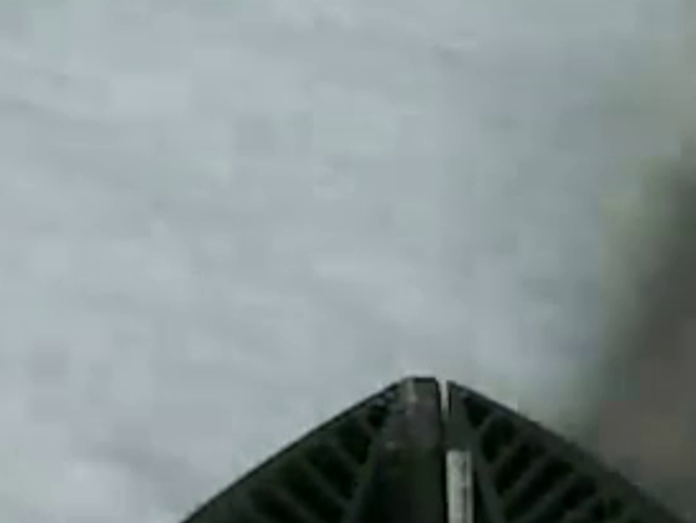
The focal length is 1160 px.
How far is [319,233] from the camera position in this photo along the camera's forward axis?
0.172 meters

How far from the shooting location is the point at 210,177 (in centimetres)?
17.0

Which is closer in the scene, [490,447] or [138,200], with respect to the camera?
[490,447]

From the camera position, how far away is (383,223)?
0.172 metres

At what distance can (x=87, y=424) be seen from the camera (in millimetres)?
176

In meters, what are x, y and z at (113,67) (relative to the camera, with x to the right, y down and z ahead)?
(-0.033, -0.027, 0.167)

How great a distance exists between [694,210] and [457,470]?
0.076 meters

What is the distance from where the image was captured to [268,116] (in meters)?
0.168

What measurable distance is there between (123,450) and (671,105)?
0.096 metres

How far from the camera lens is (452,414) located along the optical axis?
0.121 meters

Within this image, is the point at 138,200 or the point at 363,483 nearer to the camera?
the point at 363,483

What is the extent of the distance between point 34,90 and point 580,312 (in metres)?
0.085

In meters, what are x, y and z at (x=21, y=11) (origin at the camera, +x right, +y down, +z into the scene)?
(-0.044, -0.034, 0.165)

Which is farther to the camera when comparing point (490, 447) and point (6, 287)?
point (6, 287)

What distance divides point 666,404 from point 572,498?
0.079 m

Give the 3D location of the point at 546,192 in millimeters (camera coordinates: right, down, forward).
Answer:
(30, -10, 171)

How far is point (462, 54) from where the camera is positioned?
16.7cm

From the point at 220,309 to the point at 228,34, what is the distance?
0.131 ft

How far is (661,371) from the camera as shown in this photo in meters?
0.177

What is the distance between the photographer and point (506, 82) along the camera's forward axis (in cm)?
16.8

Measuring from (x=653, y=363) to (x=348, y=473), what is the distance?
7.8 cm
